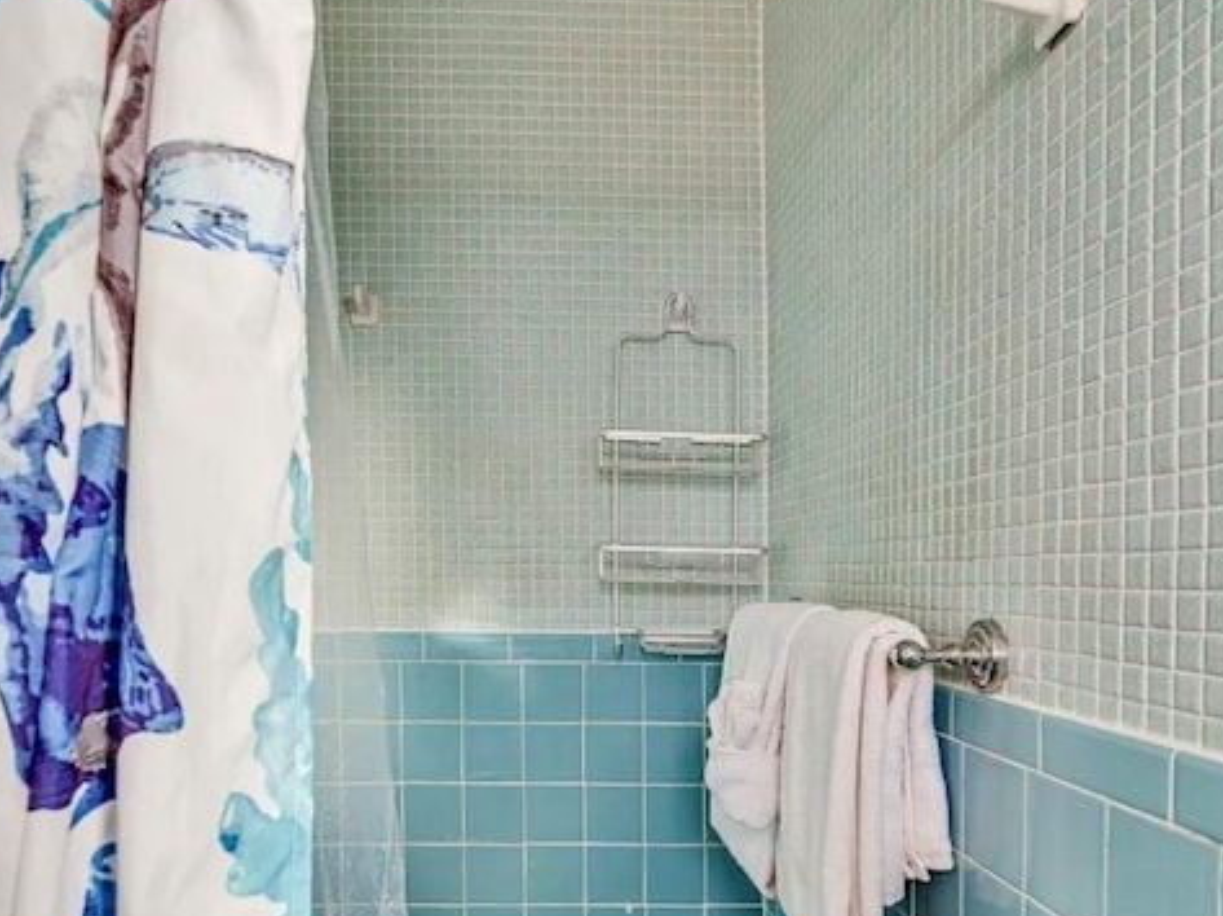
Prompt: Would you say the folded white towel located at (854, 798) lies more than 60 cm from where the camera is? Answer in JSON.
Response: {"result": true}

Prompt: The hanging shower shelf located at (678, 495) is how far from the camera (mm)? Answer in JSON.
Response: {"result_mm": 1577}

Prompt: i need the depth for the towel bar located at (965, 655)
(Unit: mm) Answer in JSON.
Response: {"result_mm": 889}

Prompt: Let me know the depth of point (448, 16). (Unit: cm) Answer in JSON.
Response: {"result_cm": 153.8}

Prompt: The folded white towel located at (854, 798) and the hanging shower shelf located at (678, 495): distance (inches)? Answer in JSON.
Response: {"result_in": 29.1}

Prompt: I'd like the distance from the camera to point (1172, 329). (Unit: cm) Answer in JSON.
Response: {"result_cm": 67.2}

